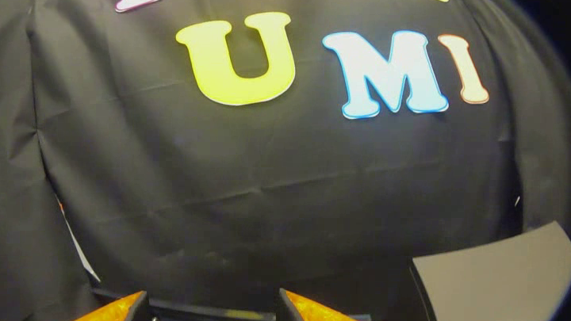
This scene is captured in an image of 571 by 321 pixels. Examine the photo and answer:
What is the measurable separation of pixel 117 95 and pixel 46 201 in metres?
0.41

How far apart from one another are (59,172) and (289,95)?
0.72m

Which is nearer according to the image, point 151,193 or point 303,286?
point 151,193

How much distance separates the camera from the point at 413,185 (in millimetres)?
781

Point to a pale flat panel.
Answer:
[496, 289]

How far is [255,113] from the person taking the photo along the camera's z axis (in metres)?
0.73

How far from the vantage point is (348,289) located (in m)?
0.84

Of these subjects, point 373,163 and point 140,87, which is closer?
point 140,87

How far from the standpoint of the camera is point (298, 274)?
2.666ft

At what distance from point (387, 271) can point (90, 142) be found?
1112 mm

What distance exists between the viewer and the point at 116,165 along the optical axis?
24.43 inches

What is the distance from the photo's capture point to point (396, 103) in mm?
730

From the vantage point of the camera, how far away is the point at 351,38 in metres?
0.69

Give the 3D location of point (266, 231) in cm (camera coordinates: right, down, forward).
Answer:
(-5.3, 25.4, 78.3)

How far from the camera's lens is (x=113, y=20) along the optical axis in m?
0.56

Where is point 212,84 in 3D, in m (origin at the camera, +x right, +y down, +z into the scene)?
(-0.193, -0.253, 0.689)

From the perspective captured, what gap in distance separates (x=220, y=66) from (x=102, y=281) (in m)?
0.87

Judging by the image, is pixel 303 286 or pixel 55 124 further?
pixel 303 286
